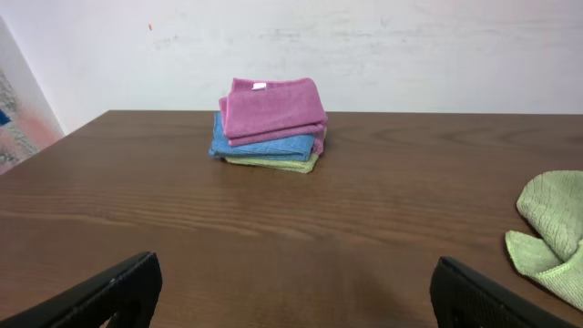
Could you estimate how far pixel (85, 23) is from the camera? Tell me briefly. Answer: The range from the camera to pixel (85, 23) is 63.1 cm.
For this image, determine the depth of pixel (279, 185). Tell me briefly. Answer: The distance from the camera to pixel (279, 185) is 41.2 cm.
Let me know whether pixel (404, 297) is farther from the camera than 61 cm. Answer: no
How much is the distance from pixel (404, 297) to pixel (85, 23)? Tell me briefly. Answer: The distance of pixel (404, 297) from pixel (85, 23) is about 78.6 cm.
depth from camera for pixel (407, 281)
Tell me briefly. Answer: The z-distance from the camera to pixel (407, 281) is 27.4 cm.
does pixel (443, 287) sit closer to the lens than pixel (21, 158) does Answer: yes
